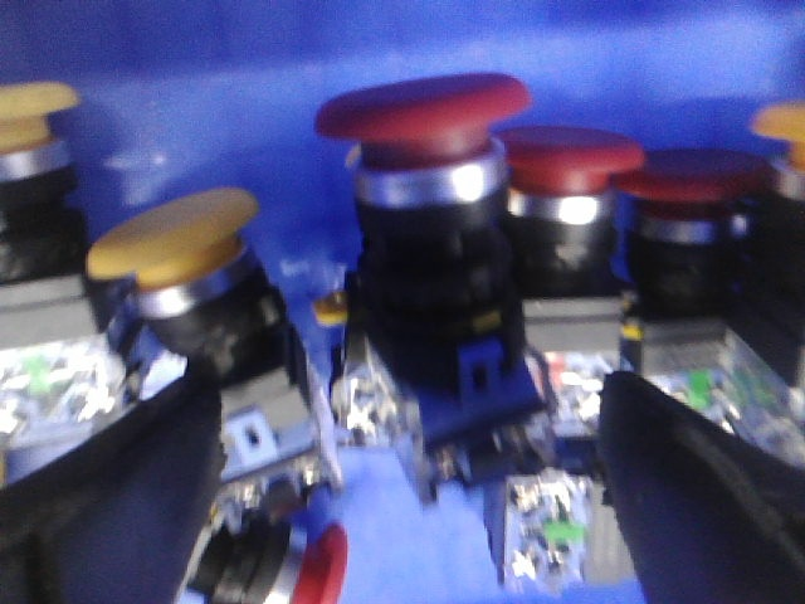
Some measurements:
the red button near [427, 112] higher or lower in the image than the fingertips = Higher
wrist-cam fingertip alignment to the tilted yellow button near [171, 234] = Left 4 cm, up 4 cm
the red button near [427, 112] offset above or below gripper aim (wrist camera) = Up 6 cm
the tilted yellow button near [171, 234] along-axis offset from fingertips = 2 cm
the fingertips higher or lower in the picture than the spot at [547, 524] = Higher
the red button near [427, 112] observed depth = 11 cm
